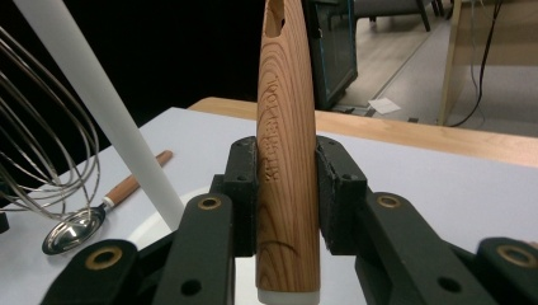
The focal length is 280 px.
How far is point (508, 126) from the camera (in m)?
1.298
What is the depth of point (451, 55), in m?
1.208
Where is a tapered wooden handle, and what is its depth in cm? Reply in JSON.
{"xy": [288, 233], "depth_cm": 8.6}
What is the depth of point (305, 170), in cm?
9.3
